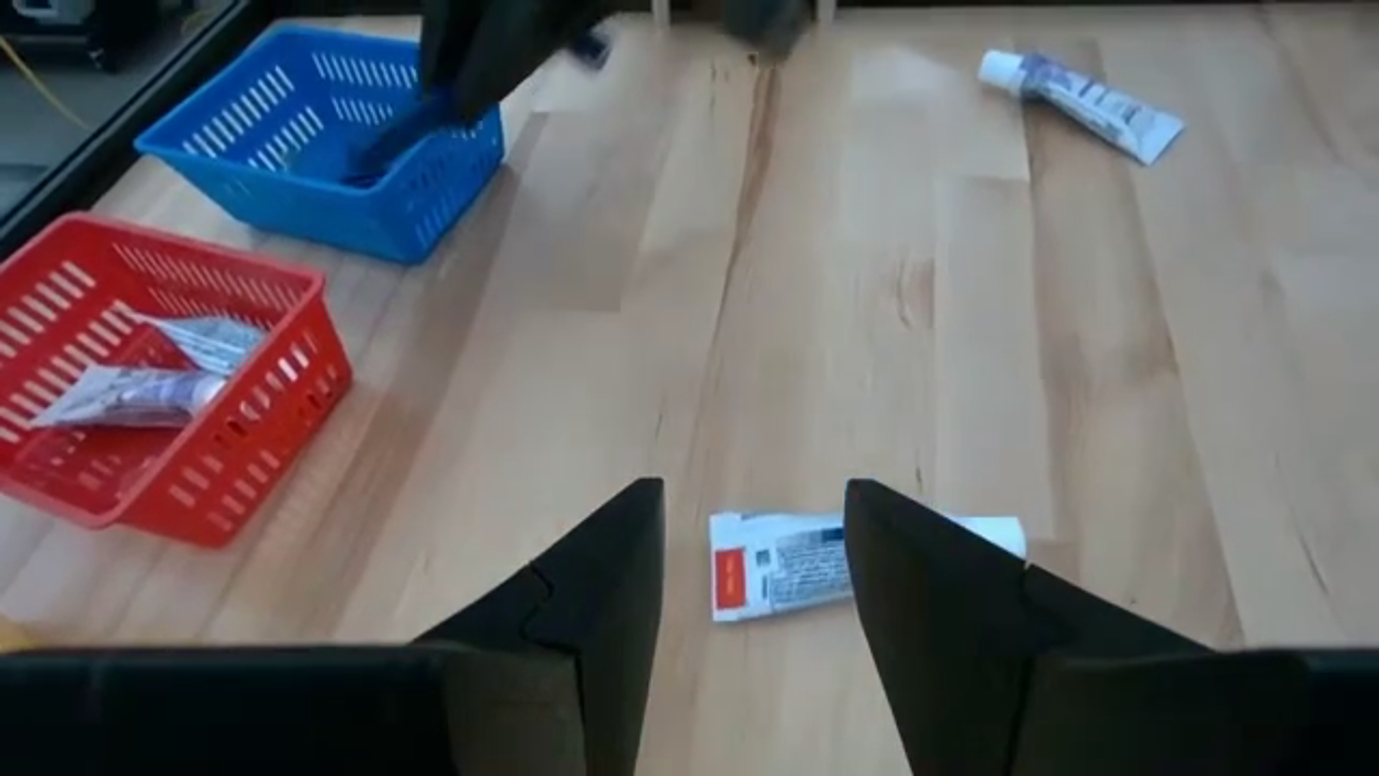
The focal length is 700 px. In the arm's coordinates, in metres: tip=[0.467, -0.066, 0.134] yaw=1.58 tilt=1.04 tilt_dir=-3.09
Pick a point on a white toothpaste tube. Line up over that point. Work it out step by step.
White toothpaste tube: pixel (1127, 121)
Where the gripper would land: (766, 734)
Error right in the image ≈ 0.197 m
Error up in the image ≈ 0.268 m
Image right, in the arm's axes = (cos(yaw), sin(yaw)) = (cos(1.58), sin(1.58)) = (-0.009, 1.000)
Image up, in the arm's axes = (-sin(yaw), cos(yaw)) = (-1.000, -0.009)
Move = error right · image right + error up · image up = 0.197 · (-0.009, 1.000) + 0.268 · (-1.000, -0.009) = (-0.270, 0.195) m
Target = tip + move = (0.467, -0.066) + (-0.270, 0.195) = (0.197, 0.129) m
Distance to move = √((-0.270)² + 0.195²) = 0.333 m
Lined up before moving (within 0.02 m)? 0.333 ≥ 0.02, so no
